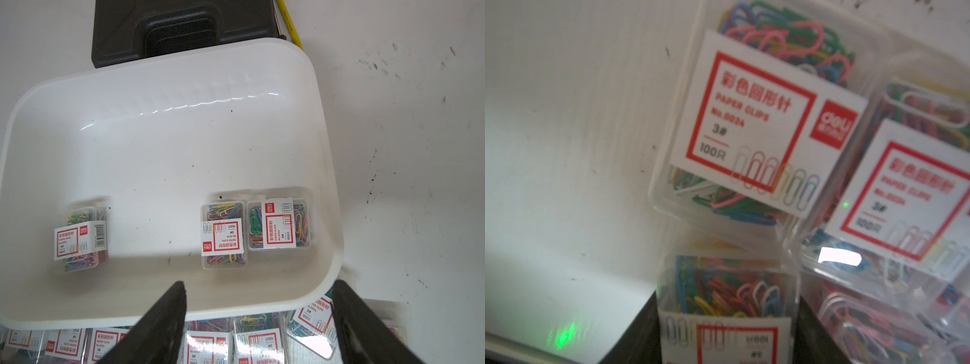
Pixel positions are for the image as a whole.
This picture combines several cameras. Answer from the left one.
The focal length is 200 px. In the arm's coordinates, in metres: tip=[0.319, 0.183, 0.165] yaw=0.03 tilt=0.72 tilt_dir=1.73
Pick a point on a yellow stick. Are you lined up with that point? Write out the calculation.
Yellow stick: at (288, 22)
Spot straight below the gripper: (271, 258)
Offset right in the picture ≈ 0.029 m
Offset up in the picture ≈ 0.305 m
Picture right, in the arm's axes = (cos(yaw), sin(yaw)) = (cos(0.03), sin(0.03)) = (1.000, 0.030)
Picture up, in the arm's axes = (-sin(yaw), cos(yaw)) = (-0.030, 1.000)
Move = offset right * picture right + offset up * picture up = 0.029 * (1.000, 0.030) + 0.305 * (-0.030, 1.000) = (0.020, 0.306) m
Goal = tip + move = (0.319, 0.183) + (0.020, 0.306) = (0.339, 0.489) m
Distance to move = sqrt(0.020^2 + 0.306^2) = 0.307 m
Lined up (within 0.02 m)? 0.307 >= 0.02, so no
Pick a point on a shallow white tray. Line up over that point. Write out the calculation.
Shallow white tray: at (149, 142)
Spot straight below the gripper: (271, 258)
Offset right in the picture ≈ -0.169 m
Offset up in the picture ≈ 0.141 m
Picture right, in the arm's axes = (cos(yaw), sin(yaw)) = (cos(0.03), sin(0.03)) = (1.000, 0.030)
Picture up, in the arm's axes = (-sin(yaw), cos(yaw)) = (-0.030, 1.000)
Move = offset right * picture right + offset up * picture up = -0.169 * (1.000, 0.030) + 0.141 * (-0.030, 1.000) = (-0.173, 0.136) m
Goal = tip + move = (0.319, 0.183) + (-0.173, 0.136) = (0.146, 0.319) m
Distance to move = sqrt((-0.173)^2 + 0.136^2) = 0.220 m
Lined up before the move (within 0.02 m)? 0.220 >= 0.02, so no
